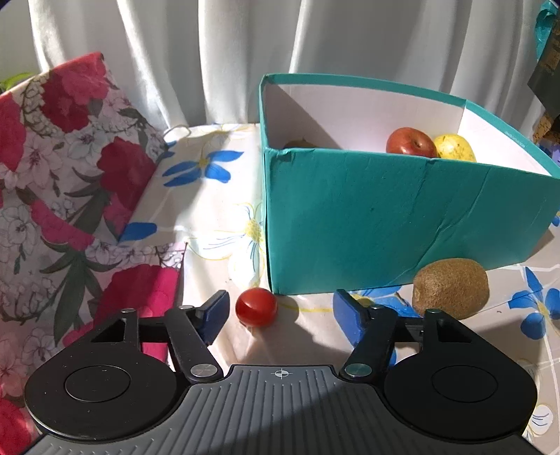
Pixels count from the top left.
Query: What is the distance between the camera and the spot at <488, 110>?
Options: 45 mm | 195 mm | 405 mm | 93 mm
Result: 405 mm
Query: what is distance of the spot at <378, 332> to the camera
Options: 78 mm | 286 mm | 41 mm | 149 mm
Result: 78 mm
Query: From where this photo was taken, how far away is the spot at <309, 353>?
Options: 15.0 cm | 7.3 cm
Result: 15.0 cm
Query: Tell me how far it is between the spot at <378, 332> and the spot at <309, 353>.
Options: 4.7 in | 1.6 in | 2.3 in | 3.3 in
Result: 3.3 in
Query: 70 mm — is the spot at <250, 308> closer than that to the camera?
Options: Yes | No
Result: No
